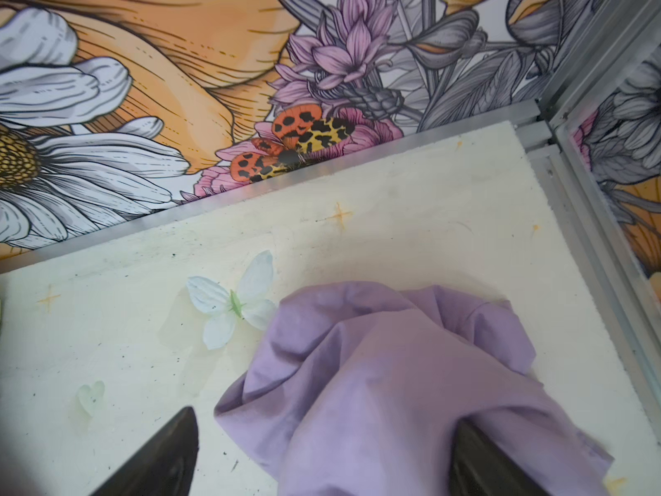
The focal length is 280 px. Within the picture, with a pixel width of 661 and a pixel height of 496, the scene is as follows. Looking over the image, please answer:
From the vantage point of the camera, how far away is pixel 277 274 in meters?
0.301

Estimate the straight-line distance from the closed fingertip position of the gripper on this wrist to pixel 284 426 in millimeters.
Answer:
121

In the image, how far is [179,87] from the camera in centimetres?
22.7

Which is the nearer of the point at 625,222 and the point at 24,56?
the point at 24,56

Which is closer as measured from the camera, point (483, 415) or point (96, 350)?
point (483, 415)

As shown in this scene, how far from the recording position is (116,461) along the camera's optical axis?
26.5 cm

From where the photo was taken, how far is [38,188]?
28.3 cm

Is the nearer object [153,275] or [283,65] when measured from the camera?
[283,65]

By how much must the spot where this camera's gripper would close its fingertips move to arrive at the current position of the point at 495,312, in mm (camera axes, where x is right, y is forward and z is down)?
(141, 142, -5)

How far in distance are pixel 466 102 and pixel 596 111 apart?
0.134 metres

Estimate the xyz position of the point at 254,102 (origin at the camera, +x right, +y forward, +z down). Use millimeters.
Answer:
(-71, 257, -123)

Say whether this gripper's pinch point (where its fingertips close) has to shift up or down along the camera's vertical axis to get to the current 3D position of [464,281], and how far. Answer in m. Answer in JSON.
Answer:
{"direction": "up", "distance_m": 0.024}

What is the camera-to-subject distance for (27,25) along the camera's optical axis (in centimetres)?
17.0

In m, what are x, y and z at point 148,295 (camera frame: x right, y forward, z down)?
(-0.214, 0.313, 0.053)

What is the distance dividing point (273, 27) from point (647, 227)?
0.386 meters

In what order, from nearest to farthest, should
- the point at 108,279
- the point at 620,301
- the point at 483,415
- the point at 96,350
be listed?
the point at 483,415 < the point at 620,301 < the point at 96,350 < the point at 108,279

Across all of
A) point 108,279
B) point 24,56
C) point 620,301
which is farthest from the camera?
point 108,279

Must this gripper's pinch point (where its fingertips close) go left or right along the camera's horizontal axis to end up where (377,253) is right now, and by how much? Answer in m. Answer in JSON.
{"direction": "right", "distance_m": 0.053}

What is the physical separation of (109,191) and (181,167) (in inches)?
3.61

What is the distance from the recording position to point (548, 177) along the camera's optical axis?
0.312 meters

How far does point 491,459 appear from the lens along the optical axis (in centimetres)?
6.6

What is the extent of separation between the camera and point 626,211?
1.011 ft

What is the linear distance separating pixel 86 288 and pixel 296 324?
11.68 inches

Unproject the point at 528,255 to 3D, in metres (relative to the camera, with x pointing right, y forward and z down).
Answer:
(0.188, 0.274, 0.008)

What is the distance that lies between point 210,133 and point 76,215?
0.218 metres

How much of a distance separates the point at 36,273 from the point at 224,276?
0.870 ft

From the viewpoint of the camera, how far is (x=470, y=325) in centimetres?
23.5
